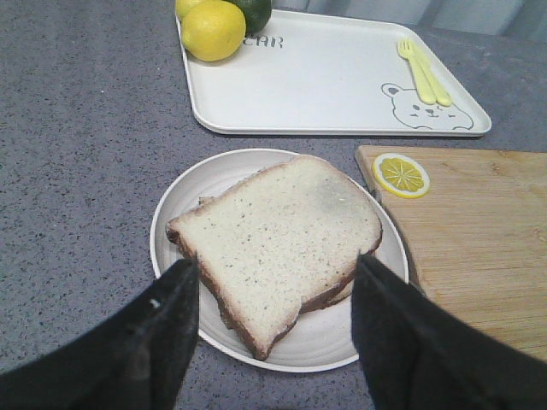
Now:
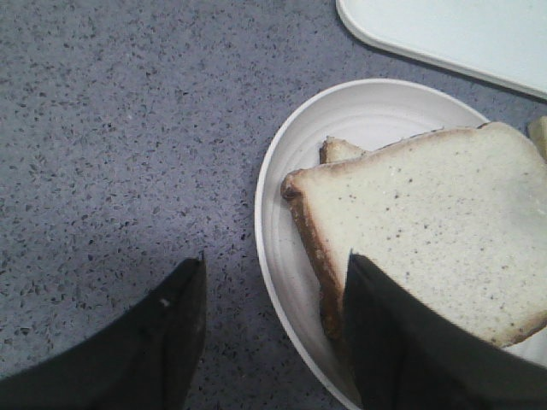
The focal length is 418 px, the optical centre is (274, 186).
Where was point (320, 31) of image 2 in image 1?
[187, 134]
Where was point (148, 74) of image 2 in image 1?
[63, 194]
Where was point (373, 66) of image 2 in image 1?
[231, 146]
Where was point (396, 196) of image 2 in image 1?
[242, 216]
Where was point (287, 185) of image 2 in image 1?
[167, 230]
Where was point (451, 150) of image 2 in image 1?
[273, 179]
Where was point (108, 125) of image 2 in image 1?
[39, 234]
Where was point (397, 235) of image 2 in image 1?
[248, 239]
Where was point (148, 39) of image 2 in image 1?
[59, 172]
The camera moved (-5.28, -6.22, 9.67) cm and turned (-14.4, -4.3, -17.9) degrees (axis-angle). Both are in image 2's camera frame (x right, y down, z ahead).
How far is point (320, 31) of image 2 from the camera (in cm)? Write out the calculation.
In image 1: (187, 134)
Lens distortion: small
With the camera's turn undone = (187, 134) rotated by (14.4, 4.3, 17.9) degrees = (252, 3)
Parallax in x = 252 - 320 = -68 px
Pixels from centre = 252 - 274 = -22 px
Depth = (focal length * move right - pixels from centre * move ahead) / parallax = (418 * (-5.28) - (-22) * 9.67) / (-68) = (-2207.04 - (-212.74)) / (-68) = -1994.3 / (-68) = 29.3 cm
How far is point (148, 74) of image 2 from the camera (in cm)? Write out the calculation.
In image 1: (63, 194)
Lens distortion: small
With the camera's turn undone = (63, 194) rotated by (14.4, 4.3, 17.9) degrees = (116, 28)
Parallax in y = 28 - 74 = -46 px
Pixels from centre = 28 - 186 = -158 px
Depth = (focal length * move down - pixels from centre * move ahead) / parallax = (418 * (-6.22) - (-158) * 9.67) / (-46) = (-2599.96 - (-1527.86)) / (-46) = -1072.1 / (-46) = 23.3 cm
